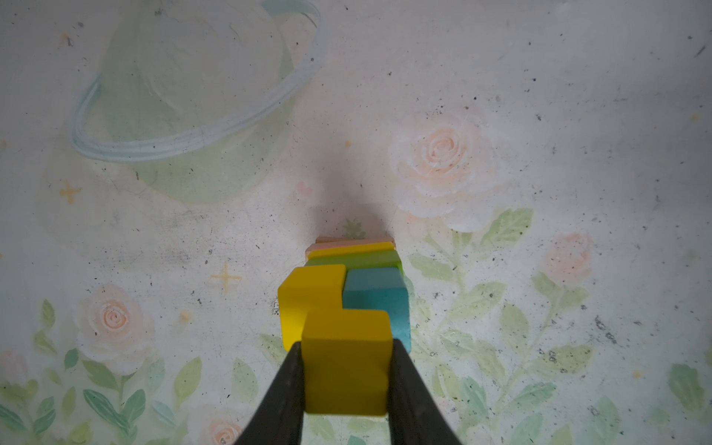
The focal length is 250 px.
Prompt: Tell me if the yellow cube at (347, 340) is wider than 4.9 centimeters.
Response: No

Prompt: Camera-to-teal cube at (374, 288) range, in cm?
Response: The teal cube at (374, 288) sits about 11 centimeters away.

